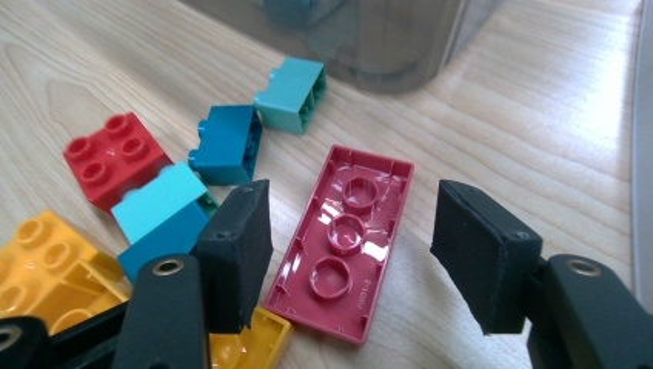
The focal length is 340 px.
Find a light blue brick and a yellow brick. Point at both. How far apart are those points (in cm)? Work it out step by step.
Light blue brick: at (159, 208), depth ≈ 12.1 cm
Yellow brick: at (46, 260), depth ≈ 10.9 cm
Offset across the image ≈ 3.5 cm
Depth offset = 12.1 - 10.9 = 1.2 cm
Distance = sqrt(offset across the image^2 + depth offset^2) = sqrt(3.5^2 + 1.2^2) = 3.7 cm
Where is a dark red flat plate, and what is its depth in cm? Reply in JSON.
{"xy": [347, 237], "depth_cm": 10.3}
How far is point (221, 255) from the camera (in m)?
0.067
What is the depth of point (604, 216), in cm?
12.0
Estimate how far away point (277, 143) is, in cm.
15.0
